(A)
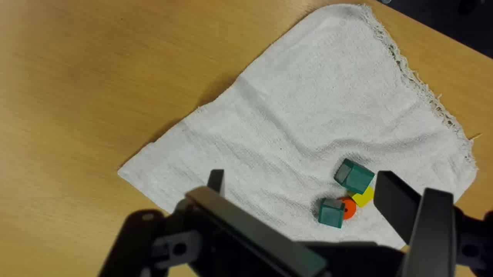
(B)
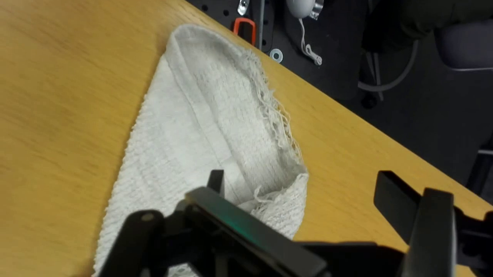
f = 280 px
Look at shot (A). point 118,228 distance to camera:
415 millimeters
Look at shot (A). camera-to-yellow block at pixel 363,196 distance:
439 millimeters
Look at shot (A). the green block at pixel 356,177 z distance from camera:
405 millimeters
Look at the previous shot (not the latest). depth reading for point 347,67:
382 millimeters
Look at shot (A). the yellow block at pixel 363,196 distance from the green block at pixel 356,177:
53 millimeters
